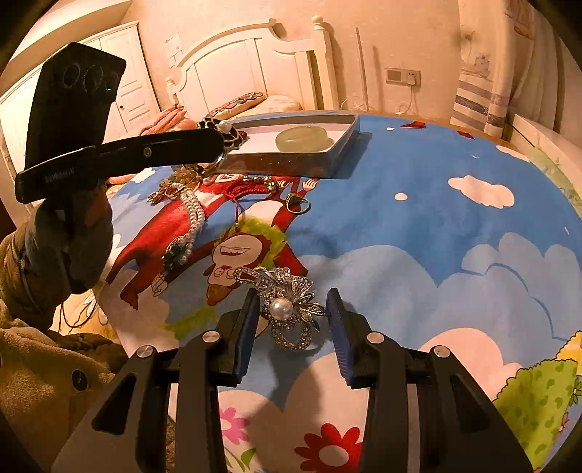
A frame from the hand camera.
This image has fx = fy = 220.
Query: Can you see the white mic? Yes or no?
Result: no
Query: Find the depth of the brooch.
Result: Maybe 10 cm.
Query: At which pixel can you see the tray, and how far away, in cm?
Result: (x=327, y=160), 22 cm
Query: Between the surface at (x=352, y=413) and the surface at (x=394, y=288), how far is it?
Result: I'd say 8 cm.
Query: Could you estimate how far the surface at (x=259, y=173) is from the camera?
Result: Close to 27 cm.
